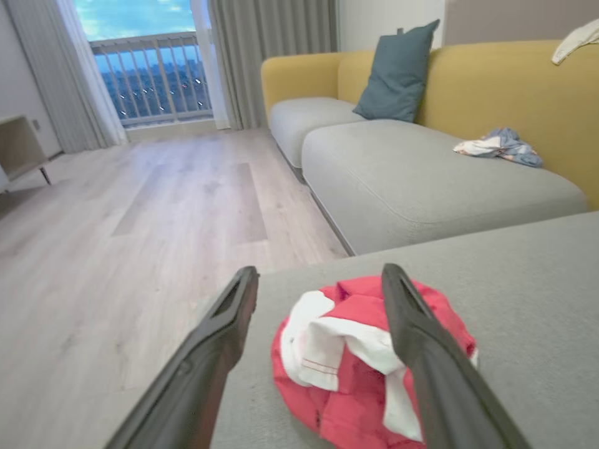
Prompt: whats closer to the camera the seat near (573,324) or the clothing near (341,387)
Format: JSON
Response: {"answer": "clothing"}

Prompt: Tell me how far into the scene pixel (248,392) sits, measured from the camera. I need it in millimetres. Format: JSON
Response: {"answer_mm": 343}

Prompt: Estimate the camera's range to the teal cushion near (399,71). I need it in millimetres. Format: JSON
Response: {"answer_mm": 1456}

